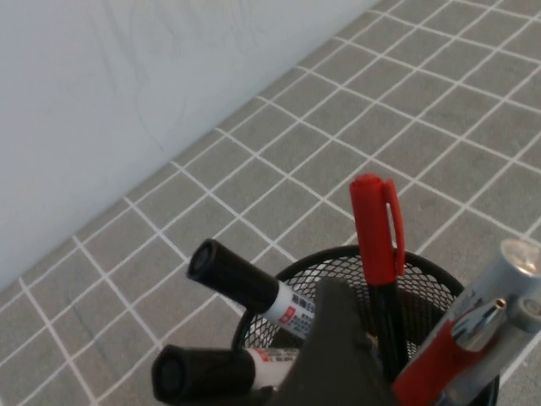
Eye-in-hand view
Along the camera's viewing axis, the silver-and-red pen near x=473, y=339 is 14.5 centimeters out.
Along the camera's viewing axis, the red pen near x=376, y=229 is 17.7 centimeters out.
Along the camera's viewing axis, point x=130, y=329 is 32.8 centimeters out.
